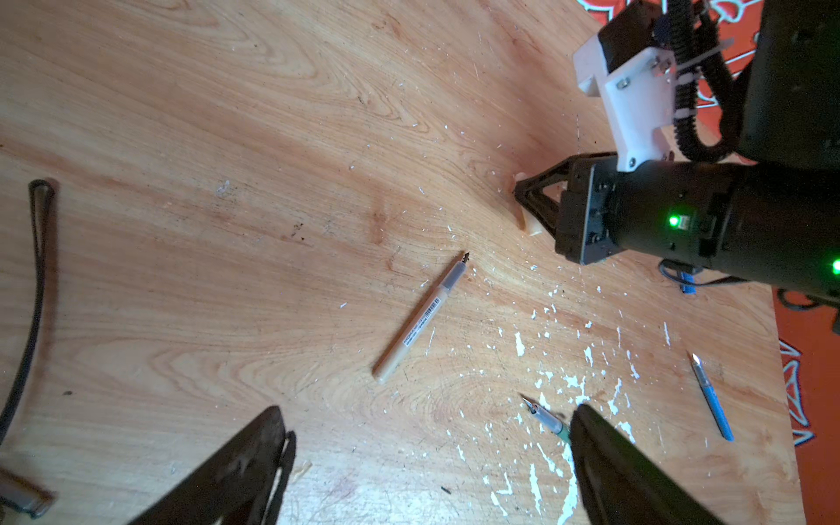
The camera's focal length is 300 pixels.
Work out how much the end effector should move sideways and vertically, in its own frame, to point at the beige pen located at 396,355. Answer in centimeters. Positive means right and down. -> [-2.1, 7.5]
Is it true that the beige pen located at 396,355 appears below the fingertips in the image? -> no
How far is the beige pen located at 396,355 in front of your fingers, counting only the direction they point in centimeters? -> 10.3
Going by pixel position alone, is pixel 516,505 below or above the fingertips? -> below
